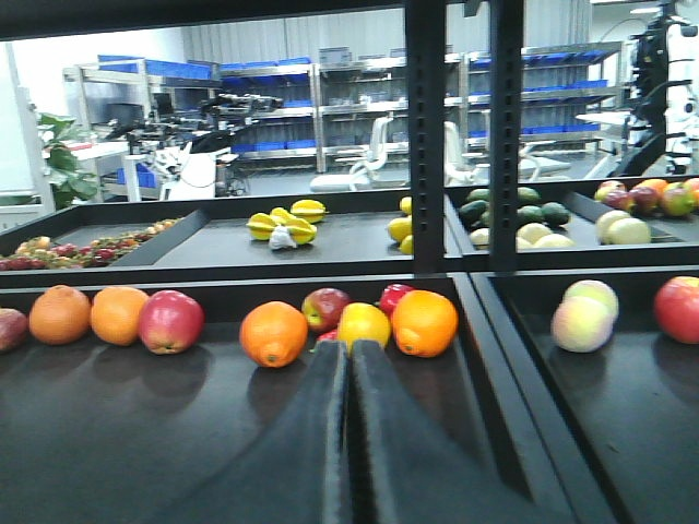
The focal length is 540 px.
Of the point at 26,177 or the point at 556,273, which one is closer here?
the point at 556,273

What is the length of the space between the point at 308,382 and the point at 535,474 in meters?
0.400

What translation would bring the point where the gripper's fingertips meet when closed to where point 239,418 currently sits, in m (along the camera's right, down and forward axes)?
(-0.134, 0.178, 0.530)

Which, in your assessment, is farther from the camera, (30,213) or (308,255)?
(30,213)

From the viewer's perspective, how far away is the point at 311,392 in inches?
3.62

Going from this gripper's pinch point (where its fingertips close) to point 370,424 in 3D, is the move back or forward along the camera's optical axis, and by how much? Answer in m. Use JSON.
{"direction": "back", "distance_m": 0.037}

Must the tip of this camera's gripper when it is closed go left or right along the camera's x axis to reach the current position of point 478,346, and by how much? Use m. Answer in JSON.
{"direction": "right", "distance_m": 0.152}

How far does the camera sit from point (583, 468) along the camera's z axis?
1.430 feet

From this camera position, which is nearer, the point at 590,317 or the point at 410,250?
the point at 590,317

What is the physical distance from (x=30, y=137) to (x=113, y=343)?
103.1cm

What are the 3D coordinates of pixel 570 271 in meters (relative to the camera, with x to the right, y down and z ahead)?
(0.353, 0.042, 0.878)

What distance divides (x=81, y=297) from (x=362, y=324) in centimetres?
49.1

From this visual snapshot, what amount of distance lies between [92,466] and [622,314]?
761 millimetres

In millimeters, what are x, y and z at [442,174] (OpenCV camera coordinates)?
(149, -116, 878)

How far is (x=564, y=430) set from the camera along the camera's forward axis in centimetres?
48.3

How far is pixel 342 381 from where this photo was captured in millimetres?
97

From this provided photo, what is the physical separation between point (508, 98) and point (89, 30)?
0.870 m

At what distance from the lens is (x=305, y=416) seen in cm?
8.4

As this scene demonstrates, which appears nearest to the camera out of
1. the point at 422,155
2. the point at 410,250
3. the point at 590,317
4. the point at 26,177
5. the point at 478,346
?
the point at 478,346

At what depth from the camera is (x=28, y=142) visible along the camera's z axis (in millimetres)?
1583

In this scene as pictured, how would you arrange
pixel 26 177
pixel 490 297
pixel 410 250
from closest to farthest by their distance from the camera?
pixel 490 297
pixel 410 250
pixel 26 177

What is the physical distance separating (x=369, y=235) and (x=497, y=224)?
579mm

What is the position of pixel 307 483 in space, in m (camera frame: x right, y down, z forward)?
(-0.005, 0.029, 0.066)

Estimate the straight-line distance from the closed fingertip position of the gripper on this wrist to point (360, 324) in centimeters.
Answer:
61.8

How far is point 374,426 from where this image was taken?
0.082 metres

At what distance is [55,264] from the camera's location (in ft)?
4.229

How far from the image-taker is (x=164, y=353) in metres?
0.816
